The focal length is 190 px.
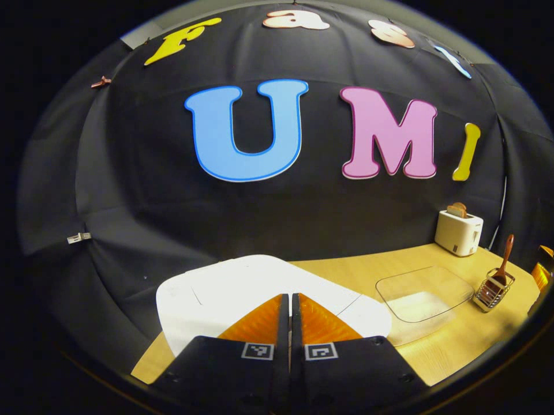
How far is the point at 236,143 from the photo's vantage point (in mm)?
457

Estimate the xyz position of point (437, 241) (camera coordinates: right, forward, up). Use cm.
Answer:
(70.6, 57.4, -16.7)

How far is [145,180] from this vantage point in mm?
478

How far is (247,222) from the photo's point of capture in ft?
1.775

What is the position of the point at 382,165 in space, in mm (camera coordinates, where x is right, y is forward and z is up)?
(308, 468, 145)

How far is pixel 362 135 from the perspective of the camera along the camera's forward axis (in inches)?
17.15

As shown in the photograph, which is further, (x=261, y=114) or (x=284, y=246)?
(x=284, y=246)

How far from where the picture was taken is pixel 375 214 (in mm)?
544

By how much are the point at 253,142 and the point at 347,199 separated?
32.4 centimetres

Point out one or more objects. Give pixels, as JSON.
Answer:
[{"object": "clear rice box", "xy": [423, 293]}, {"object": "white rice cooker", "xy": [245, 289]}]

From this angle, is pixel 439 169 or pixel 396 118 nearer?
pixel 396 118

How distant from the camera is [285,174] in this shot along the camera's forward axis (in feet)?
1.597

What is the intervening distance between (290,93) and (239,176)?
0.294 metres

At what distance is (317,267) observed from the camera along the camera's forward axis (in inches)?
23.38

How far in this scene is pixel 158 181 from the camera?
48.2 centimetres

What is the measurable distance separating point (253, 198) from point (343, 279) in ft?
1.303

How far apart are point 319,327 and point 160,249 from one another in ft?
2.105

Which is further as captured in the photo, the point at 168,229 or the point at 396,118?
the point at 168,229
